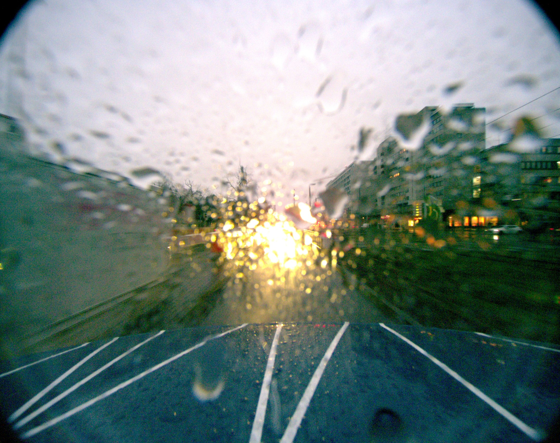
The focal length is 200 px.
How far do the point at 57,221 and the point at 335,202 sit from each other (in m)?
75.1

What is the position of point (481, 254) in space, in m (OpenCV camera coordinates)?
(10.67, 1.64, 10.49)

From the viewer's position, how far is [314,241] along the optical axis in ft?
43.4

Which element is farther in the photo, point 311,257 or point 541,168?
point 541,168

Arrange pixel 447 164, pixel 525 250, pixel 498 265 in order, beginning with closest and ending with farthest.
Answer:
pixel 498 265, pixel 525 250, pixel 447 164

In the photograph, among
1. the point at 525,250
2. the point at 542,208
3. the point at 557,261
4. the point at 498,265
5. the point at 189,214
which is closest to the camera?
the point at 189,214

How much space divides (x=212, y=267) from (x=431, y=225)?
54254mm

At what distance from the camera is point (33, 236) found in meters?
8.90

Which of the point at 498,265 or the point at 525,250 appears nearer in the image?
the point at 498,265

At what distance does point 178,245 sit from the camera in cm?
499

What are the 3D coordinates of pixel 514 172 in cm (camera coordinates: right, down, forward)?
(5536, -1222, 4674)

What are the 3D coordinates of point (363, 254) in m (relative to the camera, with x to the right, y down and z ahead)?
(4.30, 1.59, 10.26)

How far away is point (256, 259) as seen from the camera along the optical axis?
31.1 ft

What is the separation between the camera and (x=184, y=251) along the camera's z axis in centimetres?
536

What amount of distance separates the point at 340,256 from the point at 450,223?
56.5m

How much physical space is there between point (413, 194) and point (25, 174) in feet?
272

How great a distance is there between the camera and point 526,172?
45.6 m

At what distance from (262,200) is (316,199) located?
50688mm

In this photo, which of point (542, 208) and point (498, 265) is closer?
point (498, 265)

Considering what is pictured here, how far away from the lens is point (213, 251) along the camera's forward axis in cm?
798

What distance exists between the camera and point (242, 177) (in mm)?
12395

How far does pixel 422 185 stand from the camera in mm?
65414

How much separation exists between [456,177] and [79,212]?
91.1 metres
